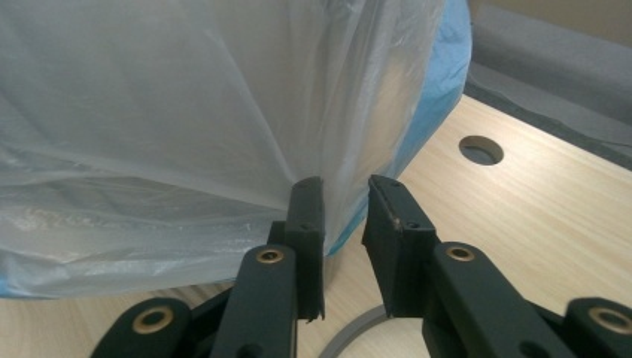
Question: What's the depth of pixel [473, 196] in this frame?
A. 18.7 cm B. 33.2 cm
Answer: B

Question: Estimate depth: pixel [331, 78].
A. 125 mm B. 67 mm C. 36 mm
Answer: A

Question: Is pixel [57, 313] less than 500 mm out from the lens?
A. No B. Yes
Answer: B

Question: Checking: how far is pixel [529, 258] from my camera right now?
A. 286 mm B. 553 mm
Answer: A

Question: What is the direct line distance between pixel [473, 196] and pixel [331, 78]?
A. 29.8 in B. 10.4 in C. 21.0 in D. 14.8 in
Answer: B

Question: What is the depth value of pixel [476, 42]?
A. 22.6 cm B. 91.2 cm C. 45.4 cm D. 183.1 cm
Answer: D

